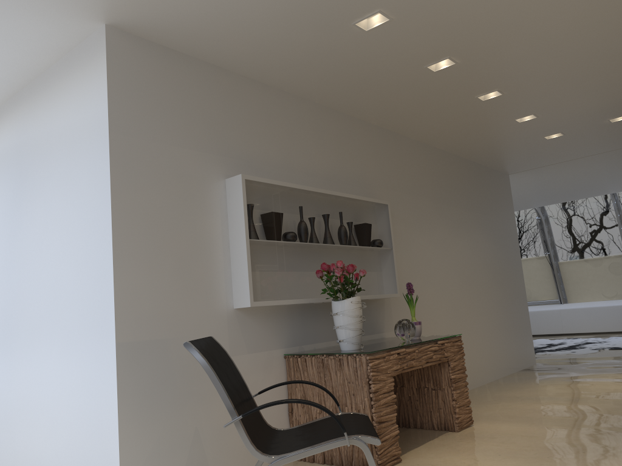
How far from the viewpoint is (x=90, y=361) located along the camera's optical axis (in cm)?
320

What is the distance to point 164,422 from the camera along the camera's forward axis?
10.4 ft

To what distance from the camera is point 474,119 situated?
224 inches

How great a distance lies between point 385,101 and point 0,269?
3512mm

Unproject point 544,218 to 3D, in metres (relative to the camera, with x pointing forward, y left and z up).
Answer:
(12.82, -5.56, 0.35)

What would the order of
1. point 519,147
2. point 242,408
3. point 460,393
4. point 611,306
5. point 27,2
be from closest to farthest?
point 242,408 → point 27,2 → point 460,393 → point 519,147 → point 611,306

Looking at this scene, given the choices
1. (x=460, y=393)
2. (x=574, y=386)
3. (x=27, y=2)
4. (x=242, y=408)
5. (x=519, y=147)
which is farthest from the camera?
(x=519, y=147)

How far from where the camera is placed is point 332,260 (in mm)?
4378

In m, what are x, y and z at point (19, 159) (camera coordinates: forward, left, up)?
(4.05, 2.19, 0.55)

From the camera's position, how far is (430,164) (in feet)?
21.0

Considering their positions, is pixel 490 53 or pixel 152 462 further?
pixel 490 53

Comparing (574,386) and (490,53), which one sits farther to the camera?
(574,386)

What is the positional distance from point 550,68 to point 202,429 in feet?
12.9

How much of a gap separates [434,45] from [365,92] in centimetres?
87

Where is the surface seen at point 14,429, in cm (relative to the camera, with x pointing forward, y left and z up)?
(383, 211, -140)

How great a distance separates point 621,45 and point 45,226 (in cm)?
453

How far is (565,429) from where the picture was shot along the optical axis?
4.08 m

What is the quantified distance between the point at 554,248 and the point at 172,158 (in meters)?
11.6

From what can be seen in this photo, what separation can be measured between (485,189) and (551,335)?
718cm

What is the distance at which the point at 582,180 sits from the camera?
9.35 meters

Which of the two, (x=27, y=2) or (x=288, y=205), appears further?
(x=288, y=205)

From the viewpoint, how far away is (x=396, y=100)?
4.96m

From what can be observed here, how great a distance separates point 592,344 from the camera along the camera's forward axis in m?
9.91
